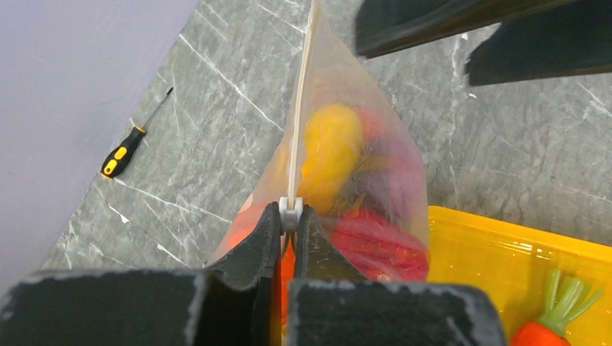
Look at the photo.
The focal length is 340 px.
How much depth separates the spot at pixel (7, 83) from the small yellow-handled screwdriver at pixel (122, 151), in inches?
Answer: 3.9
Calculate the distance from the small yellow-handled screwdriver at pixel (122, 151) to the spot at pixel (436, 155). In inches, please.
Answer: 16.4
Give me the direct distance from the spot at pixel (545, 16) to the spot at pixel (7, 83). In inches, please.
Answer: 19.5
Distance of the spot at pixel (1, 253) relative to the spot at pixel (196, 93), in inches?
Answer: 13.2
